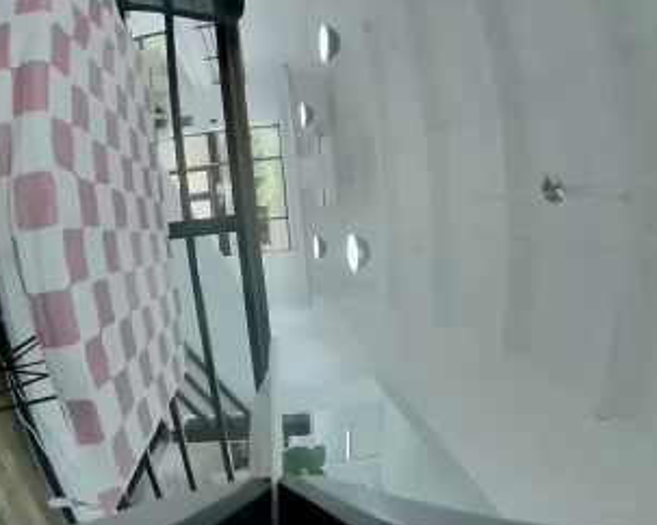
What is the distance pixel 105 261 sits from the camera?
21.93 inches

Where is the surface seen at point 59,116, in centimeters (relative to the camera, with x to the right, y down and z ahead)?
(-43.4, -27.3, 43.3)

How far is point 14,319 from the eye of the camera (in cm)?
91.4

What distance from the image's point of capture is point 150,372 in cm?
69.4

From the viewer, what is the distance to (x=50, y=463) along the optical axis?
932mm

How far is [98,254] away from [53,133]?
0.775 feet

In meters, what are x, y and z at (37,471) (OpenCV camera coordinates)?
(-1.234, 0.876, 0.878)

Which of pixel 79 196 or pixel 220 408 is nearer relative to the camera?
pixel 79 196

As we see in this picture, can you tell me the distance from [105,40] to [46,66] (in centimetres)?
30.8

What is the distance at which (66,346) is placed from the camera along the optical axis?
40.2 cm

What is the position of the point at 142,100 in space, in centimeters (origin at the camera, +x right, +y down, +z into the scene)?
(-53.1, -51.1, 86.3)

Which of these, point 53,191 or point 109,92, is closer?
point 53,191

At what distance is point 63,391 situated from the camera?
0.40 metres

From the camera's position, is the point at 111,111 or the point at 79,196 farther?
the point at 111,111

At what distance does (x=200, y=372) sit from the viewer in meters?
2.70

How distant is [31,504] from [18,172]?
1414mm

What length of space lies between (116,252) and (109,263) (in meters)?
0.05

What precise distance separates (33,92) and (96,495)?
28.03 inches

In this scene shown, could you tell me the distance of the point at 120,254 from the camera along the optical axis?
0.63 meters

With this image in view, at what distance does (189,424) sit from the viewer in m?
2.62

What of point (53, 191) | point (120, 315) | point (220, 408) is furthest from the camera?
point (220, 408)

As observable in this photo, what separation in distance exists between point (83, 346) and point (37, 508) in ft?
4.10

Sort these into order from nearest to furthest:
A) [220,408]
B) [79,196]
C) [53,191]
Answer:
[53,191]
[79,196]
[220,408]
